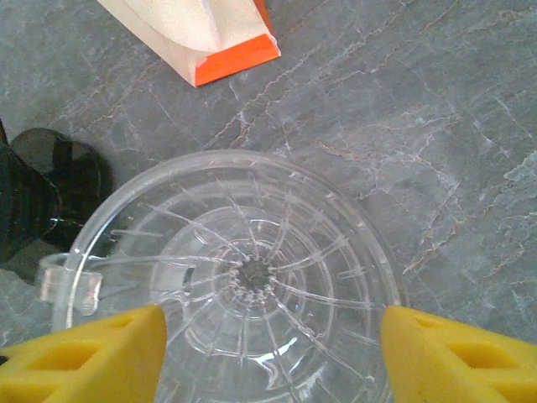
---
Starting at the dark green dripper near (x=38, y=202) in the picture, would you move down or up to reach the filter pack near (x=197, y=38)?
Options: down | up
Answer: up
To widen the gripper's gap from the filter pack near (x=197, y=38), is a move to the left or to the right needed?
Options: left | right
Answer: right
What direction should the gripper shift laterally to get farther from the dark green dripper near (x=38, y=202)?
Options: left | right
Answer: right
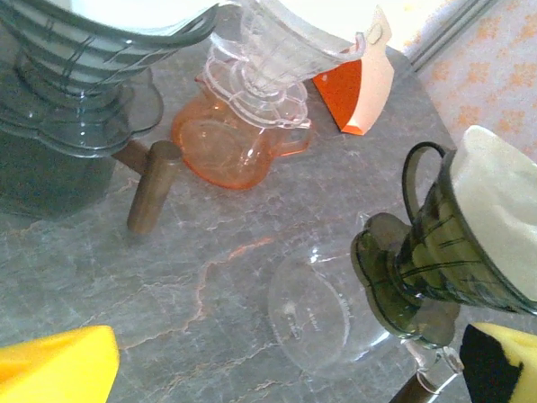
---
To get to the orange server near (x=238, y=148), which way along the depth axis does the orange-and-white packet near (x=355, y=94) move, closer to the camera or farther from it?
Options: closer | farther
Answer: closer
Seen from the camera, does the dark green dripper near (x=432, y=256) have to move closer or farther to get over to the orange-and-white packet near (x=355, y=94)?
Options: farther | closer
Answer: farther
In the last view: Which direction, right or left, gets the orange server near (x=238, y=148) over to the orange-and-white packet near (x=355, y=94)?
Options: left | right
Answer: right
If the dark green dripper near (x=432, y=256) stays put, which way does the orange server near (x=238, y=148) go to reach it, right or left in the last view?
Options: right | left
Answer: right
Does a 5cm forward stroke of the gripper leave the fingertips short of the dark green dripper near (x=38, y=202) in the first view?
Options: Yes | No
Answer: Yes
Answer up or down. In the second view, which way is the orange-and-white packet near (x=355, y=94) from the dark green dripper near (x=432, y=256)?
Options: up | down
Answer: up
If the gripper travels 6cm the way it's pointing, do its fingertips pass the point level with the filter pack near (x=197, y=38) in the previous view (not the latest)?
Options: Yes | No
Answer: No
